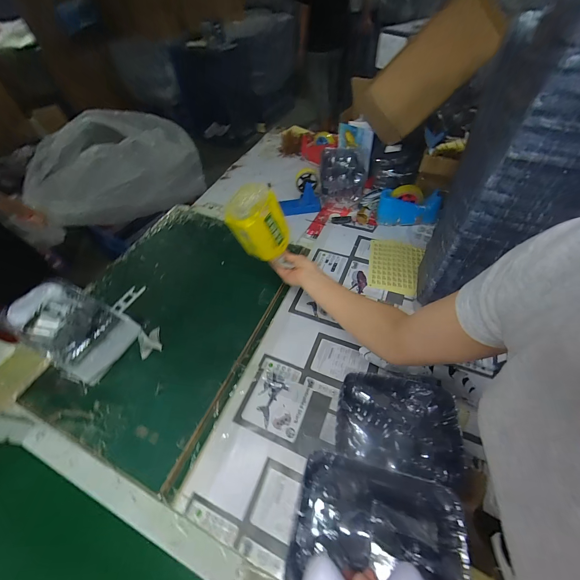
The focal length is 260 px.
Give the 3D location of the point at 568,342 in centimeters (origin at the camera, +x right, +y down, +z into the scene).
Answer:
(20.1, 3.8, 19.1)

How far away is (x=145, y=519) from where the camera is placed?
49.1 centimetres

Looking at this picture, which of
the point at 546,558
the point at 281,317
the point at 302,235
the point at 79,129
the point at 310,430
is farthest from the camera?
the point at 79,129

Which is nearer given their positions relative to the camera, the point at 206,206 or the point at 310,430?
the point at 310,430

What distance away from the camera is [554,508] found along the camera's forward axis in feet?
0.587

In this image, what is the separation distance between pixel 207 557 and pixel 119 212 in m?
1.433

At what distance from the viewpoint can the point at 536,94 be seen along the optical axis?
0.334m

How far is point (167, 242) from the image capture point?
37.43 inches

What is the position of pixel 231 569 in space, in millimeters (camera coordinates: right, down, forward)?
(-98, 470, 444)

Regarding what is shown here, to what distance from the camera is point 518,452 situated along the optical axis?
21.6cm

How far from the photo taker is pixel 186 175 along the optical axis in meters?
1.494

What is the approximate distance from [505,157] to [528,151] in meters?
0.024

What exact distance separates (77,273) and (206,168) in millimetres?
1163

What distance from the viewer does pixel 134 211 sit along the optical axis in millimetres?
1378

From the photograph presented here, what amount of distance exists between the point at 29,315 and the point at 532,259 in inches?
33.46

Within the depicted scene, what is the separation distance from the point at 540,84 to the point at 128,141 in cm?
136.9

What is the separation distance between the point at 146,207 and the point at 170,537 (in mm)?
1387

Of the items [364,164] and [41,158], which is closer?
[364,164]

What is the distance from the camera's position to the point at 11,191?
1.693m

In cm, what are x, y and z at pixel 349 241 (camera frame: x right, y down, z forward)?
(20.4, -16.8, 91.3)

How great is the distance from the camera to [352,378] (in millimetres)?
554

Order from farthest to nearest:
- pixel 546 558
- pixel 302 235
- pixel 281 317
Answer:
pixel 302 235, pixel 281 317, pixel 546 558

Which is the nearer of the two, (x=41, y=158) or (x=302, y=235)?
(x=302, y=235)
